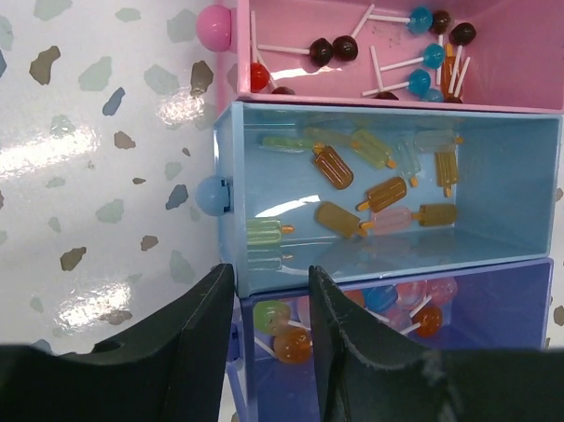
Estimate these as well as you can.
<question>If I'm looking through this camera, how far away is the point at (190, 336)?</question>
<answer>7.9 cm</answer>
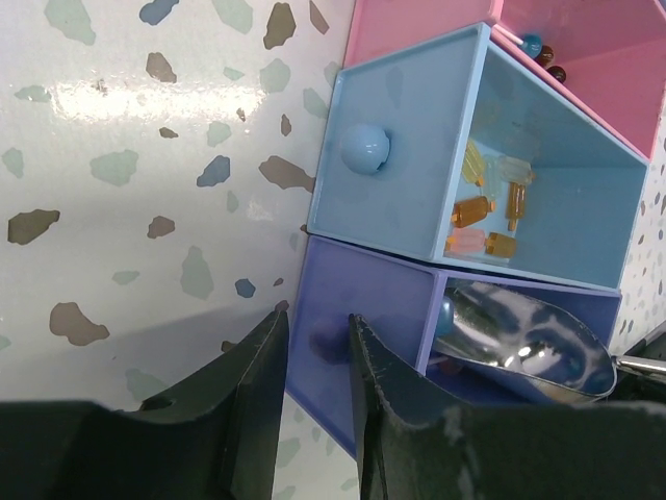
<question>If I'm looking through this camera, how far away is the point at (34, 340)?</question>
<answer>13.1 cm</answer>
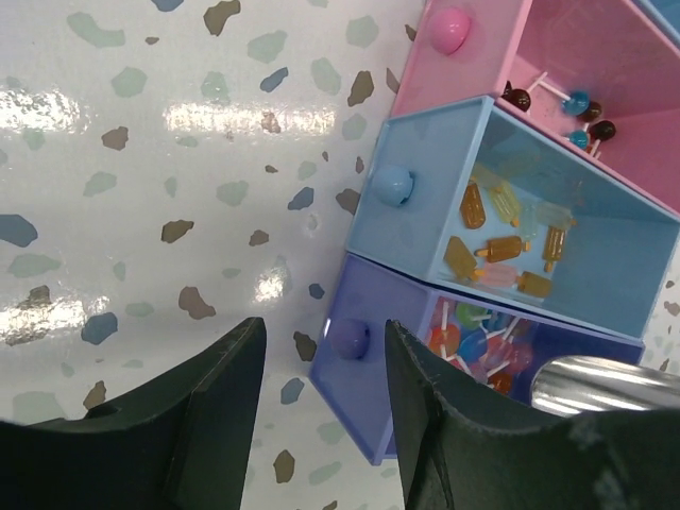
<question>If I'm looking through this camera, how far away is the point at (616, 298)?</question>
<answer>25.3 cm</answer>
